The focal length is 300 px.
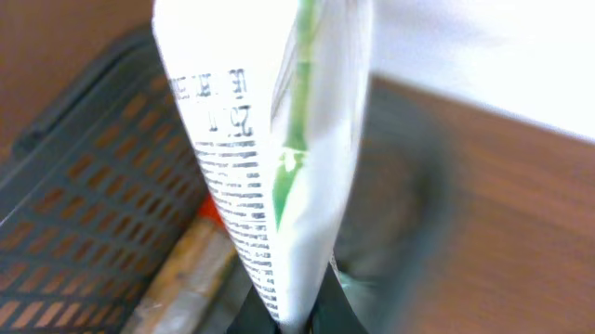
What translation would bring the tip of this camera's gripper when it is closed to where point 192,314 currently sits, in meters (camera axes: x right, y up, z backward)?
(-0.129, -0.147, -0.274)

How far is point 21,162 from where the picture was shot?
0.769ft

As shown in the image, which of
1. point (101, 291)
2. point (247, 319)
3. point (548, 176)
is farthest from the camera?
point (548, 176)

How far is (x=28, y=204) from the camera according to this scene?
9.73 inches

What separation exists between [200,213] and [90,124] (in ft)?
0.604

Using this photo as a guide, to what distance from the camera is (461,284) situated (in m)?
0.390

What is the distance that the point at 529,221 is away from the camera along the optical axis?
1.339 ft

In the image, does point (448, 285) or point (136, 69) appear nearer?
point (136, 69)

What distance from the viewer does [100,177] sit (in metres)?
0.290

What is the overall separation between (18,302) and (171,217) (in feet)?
0.532

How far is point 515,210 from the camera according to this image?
416mm

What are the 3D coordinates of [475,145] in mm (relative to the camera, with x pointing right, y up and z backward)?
(267, 34, -454)

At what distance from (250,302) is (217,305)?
0.370 m

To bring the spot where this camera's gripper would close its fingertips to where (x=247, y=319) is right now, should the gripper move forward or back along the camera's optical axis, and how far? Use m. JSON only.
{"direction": "back", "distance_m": 0.034}

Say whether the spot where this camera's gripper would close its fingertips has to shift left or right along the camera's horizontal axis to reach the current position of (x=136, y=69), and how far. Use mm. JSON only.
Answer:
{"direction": "left", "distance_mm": 148}

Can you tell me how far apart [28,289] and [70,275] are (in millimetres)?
34

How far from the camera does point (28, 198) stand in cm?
24.5

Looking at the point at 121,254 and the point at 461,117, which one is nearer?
the point at 121,254

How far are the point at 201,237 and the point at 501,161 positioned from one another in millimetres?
440

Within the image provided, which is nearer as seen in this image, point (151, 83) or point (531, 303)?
point (151, 83)

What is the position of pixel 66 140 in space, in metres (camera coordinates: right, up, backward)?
(-0.196, 0.023, -0.252)

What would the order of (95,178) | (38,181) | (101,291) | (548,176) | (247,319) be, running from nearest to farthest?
(247,319) → (38,181) → (95,178) → (101,291) → (548,176)

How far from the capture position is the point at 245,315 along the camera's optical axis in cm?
6.3

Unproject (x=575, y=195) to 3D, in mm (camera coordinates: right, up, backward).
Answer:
(381, -38, -412)

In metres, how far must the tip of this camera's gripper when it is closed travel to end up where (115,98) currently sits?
0.261

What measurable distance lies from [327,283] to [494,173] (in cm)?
45.5

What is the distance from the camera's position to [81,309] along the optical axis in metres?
0.335
